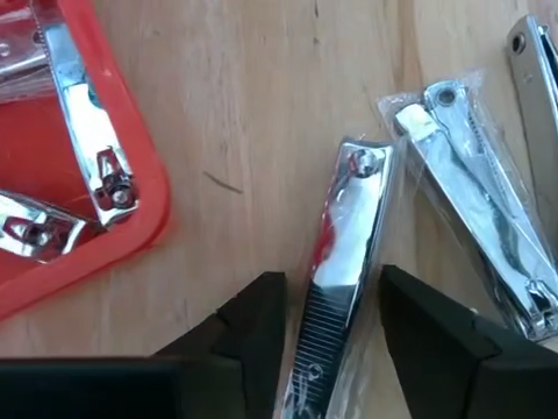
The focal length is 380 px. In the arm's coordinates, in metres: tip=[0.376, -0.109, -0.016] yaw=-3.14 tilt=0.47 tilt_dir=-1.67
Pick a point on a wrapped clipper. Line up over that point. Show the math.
Wrapped clipper: at (345, 234)
Going straight down, the gripper lands at: (330, 279)
Error right in the image ≈ 0.001 m
Error up in the image ≈ 0.012 m
Image right, in the arm's axes = (cos(yaw), sin(yaw)) = (cos(-3.14), sin(-3.14)) = (-1.000, -0.002)
Image up, in the arm's axes = (-sin(yaw), cos(yaw)) = (0.002, -1.000)
Move = error right × image right + error up × image up = 0.001 × (-1.000, -0.002) + 0.012 × (0.002, -1.000) = (-0.001, -0.012) m
Goal = tip + move = (0.376, -0.109) + (-0.001, -0.012) = (0.375, -0.121) m
Length of the move = √((-0.001)² + (-0.012)²) = 0.012 m
Lined up to begin with (within 0.02 m)? 0.012 < 0.02, so yes
